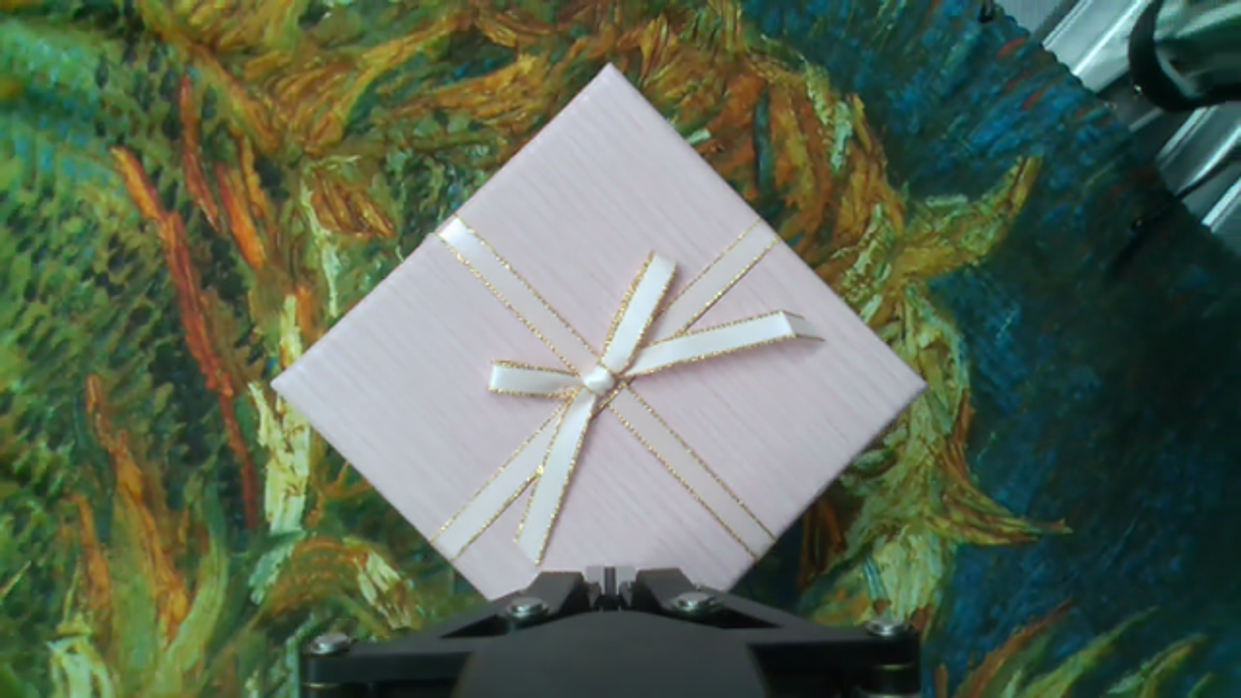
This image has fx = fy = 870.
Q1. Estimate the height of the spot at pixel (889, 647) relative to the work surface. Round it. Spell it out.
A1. twenty-five centimetres

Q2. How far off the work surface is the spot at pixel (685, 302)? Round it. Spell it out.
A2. seven centimetres

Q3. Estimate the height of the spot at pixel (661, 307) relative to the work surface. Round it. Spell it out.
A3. seven centimetres

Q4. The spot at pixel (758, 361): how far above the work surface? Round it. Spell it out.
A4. seven centimetres

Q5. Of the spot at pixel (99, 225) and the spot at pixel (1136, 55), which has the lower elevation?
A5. the spot at pixel (99, 225)

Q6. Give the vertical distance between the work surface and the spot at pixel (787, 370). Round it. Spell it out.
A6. seven centimetres

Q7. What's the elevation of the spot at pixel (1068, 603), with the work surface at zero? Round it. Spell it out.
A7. zero centimetres

